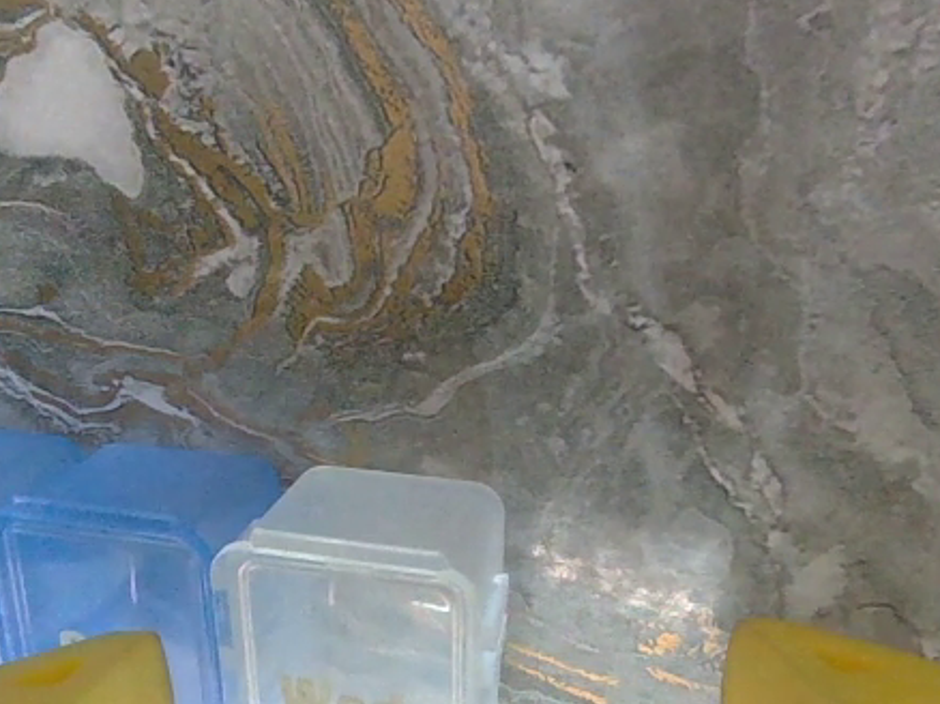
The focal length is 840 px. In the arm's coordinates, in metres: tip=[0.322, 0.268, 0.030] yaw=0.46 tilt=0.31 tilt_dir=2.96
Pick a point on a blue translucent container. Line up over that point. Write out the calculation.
Blue translucent container: pixel (108, 550)
Spot straight below the gripper: (448, 666)
Gap right in the picture ≈ -0.035 m
Gap up in the picture ≈ 0.015 m
Picture right, in the arm's axes = (cos(yaw), sin(yaw)) = (cos(0.46), sin(0.46)) = (0.896, 0.444)
Picture up, in the arm's axes = (-sin(yaw), cos(yaw)) = (-0.444, 0.896)
Move = gap right * picture right + gap up * picture up = -0.035 * (0.896, 0.444) + 0.015 * (-0.444, 0.896) = (-0.038, -0.002) m
Target = tip + move = (0.322, 0.268) + (-0.038, -0.002) = (0.284, 0.266) m
Length of the move = sqrt((-0.038)^2 + (-0.002)^2) = 0.038 m
Lined up before the move (within 0.02 m)? 0.038 >= 0.02, so no
